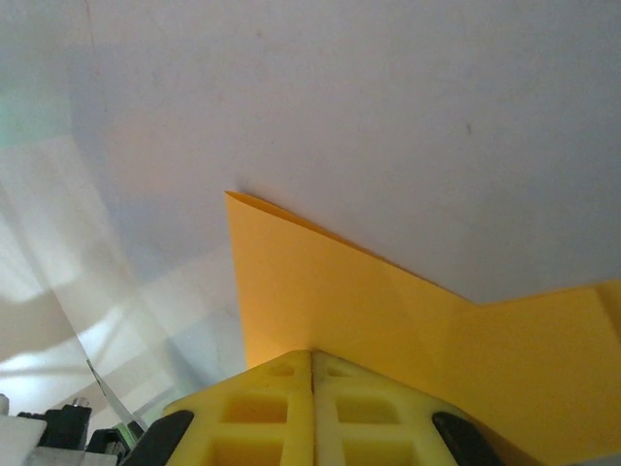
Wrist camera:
distance from camera to the surface at [341, 274]:
0.072 m
less depth (the surface at [48, 205] vs the surface at [340, 146]):
The surface at [340, 146]
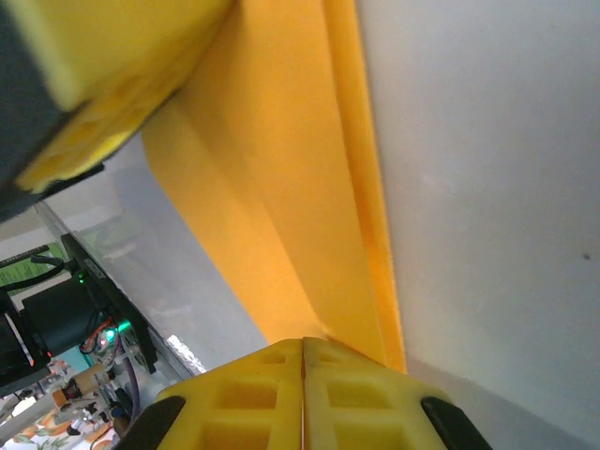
distance from camera to the surface at [73, 215]:
0.351 m
less depth (the surface at [263, 202] vs the surface at [382, 164]):
The surface at [382, 164]
